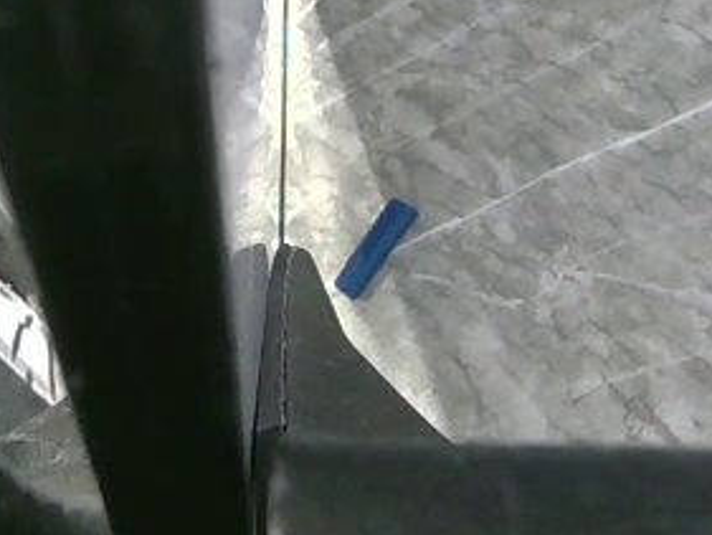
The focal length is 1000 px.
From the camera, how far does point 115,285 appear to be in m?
0.061

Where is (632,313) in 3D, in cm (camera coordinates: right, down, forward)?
(8.7, 1.4, 32.3)

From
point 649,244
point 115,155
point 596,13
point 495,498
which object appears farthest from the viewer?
point 596,13

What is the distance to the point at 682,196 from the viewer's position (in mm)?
323

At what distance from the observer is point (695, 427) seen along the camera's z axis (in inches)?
12.01

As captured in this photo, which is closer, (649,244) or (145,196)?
(145,196)

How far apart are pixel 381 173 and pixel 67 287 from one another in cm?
33.6

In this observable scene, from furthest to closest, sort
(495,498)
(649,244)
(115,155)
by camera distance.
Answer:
1. (649,244)
2. (115,155)
3. (495,498)

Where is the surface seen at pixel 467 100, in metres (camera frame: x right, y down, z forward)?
(0.042, -0.064, 0.378)

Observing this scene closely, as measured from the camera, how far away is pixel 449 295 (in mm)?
362

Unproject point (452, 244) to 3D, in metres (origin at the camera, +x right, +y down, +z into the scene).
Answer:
(0.035, -0.009, 0.366)

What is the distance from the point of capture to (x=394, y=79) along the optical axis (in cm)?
40.2

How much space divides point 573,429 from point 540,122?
0.352 feet

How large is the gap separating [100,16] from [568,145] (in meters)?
0.313

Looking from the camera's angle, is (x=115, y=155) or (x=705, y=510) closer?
(x=705, y=510)

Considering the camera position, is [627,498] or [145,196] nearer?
[627,498]

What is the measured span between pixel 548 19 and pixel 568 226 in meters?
0.082

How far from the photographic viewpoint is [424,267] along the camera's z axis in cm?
37.1

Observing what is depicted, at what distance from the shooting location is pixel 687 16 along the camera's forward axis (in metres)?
0.336

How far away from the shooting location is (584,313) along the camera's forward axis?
33.2 cm

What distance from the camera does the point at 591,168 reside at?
343mm

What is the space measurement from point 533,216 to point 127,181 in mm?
303
